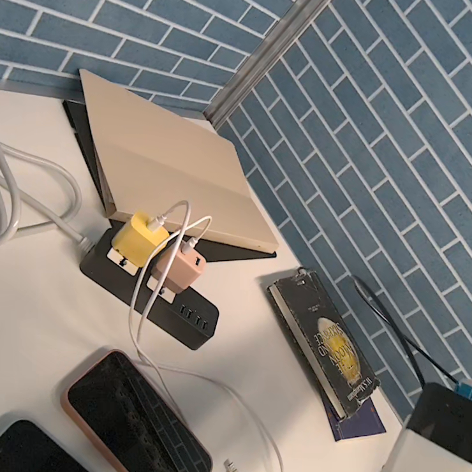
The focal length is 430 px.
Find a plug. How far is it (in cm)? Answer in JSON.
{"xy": [132, 245], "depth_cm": 44.1}
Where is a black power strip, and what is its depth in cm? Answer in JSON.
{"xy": [188, 317], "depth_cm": 47.6}
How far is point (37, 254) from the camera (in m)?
0.418
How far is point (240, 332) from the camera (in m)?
0.572
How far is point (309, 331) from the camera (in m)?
0.643
